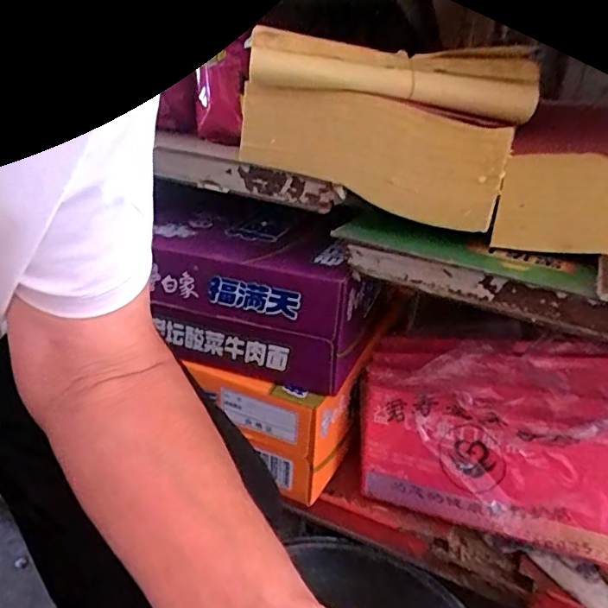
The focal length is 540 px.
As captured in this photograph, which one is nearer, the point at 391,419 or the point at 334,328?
the point at 334,328

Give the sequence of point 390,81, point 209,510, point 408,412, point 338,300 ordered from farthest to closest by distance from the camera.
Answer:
point 408,412 → point 338,300 → point 390,81 → point 209,510

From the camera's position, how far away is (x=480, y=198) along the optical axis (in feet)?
1.73

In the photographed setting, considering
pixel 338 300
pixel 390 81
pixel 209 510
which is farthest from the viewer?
pixel 338 300

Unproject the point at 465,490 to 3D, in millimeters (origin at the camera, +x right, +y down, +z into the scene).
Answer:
(195, 224, 652)

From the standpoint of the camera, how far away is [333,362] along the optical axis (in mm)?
624

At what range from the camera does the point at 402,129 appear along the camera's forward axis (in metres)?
0.55

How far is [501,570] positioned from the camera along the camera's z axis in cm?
66.3

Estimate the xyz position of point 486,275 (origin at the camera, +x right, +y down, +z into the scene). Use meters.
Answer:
(0.175, -0.027, 0.519)

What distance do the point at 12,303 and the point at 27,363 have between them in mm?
38

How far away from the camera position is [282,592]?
8.16 inches

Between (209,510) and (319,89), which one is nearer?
(209,510)

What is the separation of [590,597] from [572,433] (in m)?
0.20

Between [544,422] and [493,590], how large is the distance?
0.22 m

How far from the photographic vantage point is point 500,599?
65.7 cm

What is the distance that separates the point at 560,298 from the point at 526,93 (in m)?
0.21

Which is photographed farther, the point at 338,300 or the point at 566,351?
the point at 566,351

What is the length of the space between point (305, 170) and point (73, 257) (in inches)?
14.69

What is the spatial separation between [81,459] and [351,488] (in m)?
0.54

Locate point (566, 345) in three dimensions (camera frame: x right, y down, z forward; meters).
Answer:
(0.331, 0.052, 0.683)

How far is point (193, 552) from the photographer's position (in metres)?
0.22

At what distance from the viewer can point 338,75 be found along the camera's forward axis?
54.2 centimetres

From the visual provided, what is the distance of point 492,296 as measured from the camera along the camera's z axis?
1.720 feet
